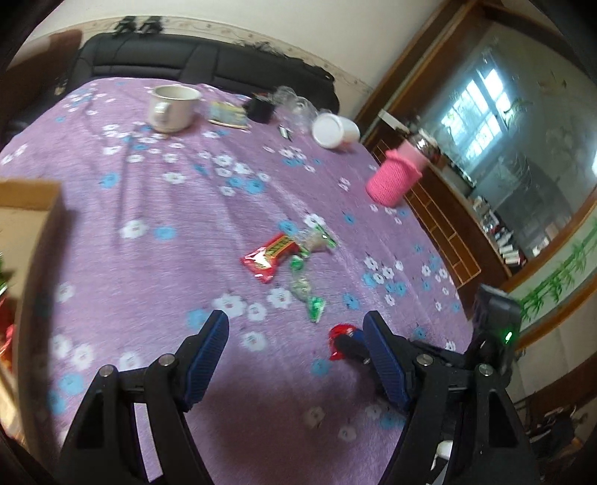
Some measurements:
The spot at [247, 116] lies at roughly 437 mm from the camera.
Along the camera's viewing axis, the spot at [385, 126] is 1192 mm out.
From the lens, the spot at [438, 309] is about 325 mm away.
